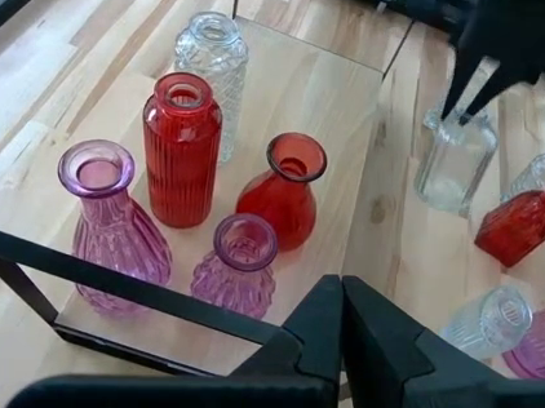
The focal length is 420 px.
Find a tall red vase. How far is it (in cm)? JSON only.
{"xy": [181, 112], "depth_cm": 25.4}
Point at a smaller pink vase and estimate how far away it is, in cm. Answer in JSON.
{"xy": [233, 283], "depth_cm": 25.4}
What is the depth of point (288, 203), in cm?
31.4
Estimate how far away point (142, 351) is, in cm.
30.3
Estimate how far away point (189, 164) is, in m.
0.285
